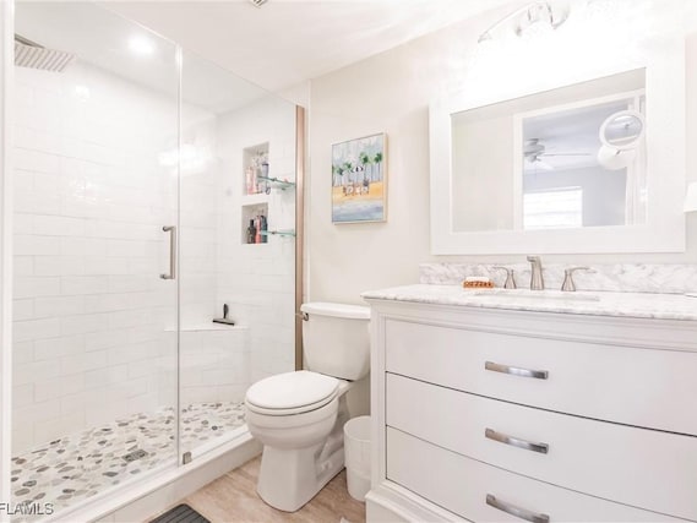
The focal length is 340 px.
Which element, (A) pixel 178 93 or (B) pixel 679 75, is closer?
(B) pixel 679 75

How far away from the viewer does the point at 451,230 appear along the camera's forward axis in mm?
1639

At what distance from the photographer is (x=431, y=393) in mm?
1164

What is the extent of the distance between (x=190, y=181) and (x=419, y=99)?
1.55 metres

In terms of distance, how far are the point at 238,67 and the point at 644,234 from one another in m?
2.29

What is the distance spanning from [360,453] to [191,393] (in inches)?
47.3

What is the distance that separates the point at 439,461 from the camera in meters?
1.15

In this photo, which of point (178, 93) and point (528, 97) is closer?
point (528, 97)

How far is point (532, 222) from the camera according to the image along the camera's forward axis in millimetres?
1428

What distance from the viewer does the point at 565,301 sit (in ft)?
3.50

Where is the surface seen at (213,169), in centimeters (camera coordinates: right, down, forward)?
(-94, -64, 239)

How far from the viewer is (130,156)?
2.14m

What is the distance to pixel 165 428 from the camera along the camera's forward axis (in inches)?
77.4

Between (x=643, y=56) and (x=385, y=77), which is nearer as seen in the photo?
(x=643, y=56)

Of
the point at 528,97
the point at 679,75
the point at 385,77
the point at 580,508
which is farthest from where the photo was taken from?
the point at 385,77

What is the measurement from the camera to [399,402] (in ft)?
4.11

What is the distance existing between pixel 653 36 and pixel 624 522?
1.59 metres

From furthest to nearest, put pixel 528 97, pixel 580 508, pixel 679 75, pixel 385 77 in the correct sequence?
1. pixel 385 77
2. pixel 528 97
3. pixel 679 75
4. pixel 580 508

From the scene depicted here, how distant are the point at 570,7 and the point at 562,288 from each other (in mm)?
1146

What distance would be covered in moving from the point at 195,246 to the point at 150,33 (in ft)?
3.89

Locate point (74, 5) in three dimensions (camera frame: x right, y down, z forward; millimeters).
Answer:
(-1281, -1199, 1623)

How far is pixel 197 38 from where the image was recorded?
6.00ft

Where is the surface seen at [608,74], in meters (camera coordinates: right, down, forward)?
(1.00, -0.72, 1.26)
